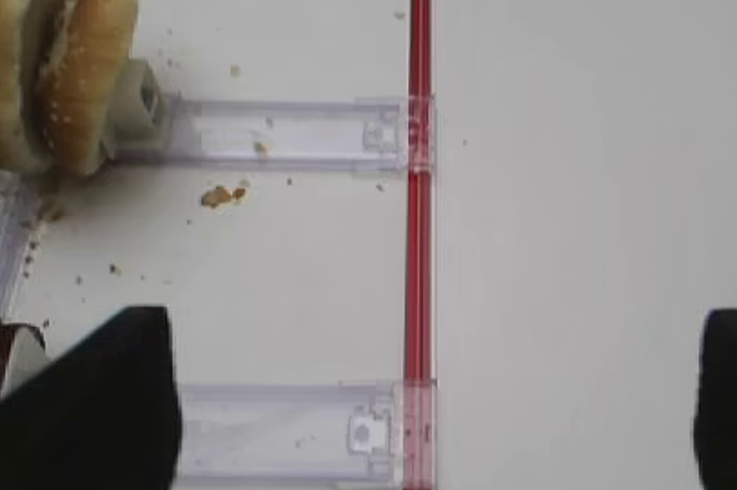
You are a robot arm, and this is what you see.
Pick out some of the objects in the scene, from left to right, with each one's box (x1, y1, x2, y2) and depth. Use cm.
1. clear plastic holder: [114, 98, 434, 174]; 39.5 cm
2. clear plastic holder: [178, 383, 436, 490]; 32.3 cm

